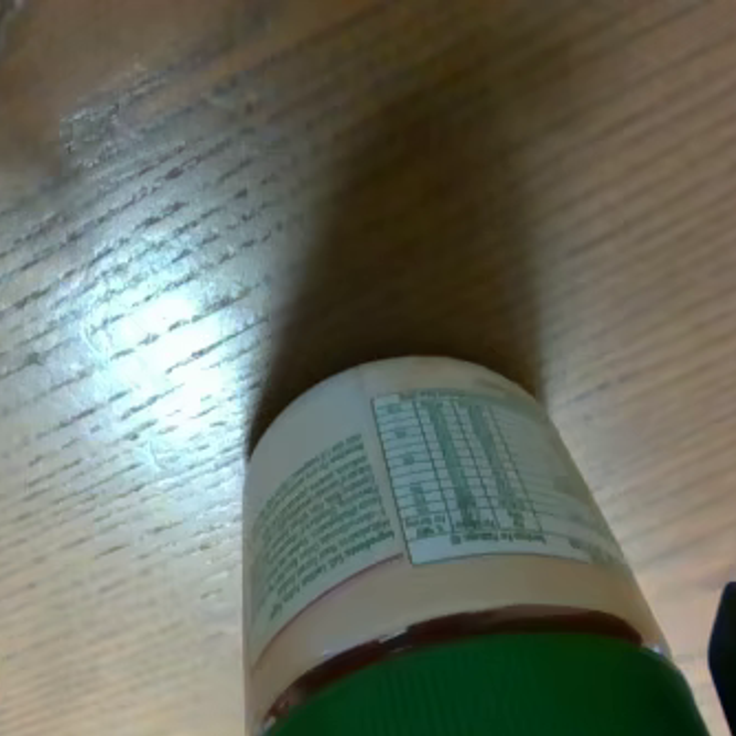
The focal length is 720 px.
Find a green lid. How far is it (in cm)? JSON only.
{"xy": [521, 712], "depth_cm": 8.2}
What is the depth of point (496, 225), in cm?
12.3
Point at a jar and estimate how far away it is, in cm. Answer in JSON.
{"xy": [461, 670], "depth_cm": 8.6}
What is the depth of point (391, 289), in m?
0.13
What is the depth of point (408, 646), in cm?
9.0
